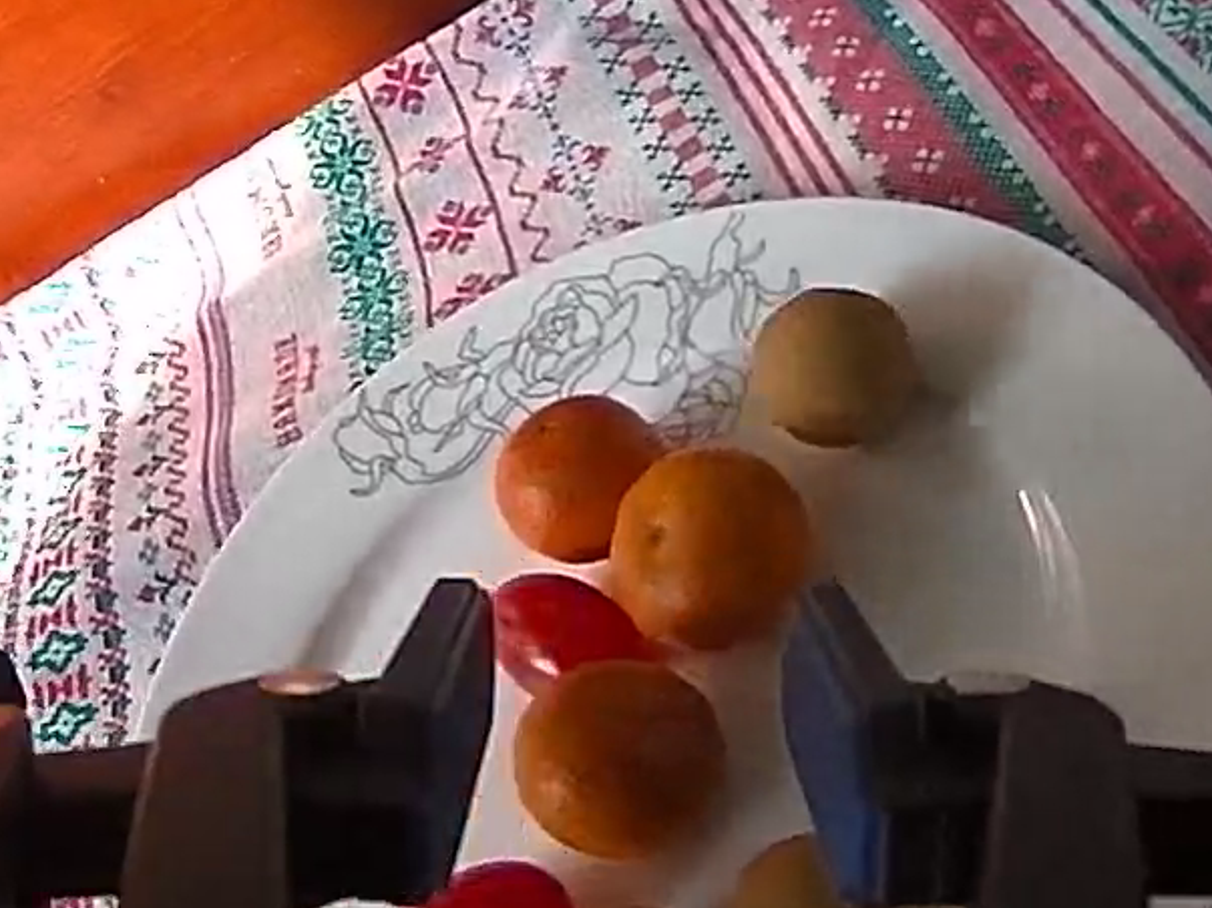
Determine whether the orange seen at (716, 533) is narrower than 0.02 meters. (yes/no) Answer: no
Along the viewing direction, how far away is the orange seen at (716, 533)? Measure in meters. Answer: 0.222 meters
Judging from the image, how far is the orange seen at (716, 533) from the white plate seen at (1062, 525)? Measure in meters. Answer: 0.052 meters
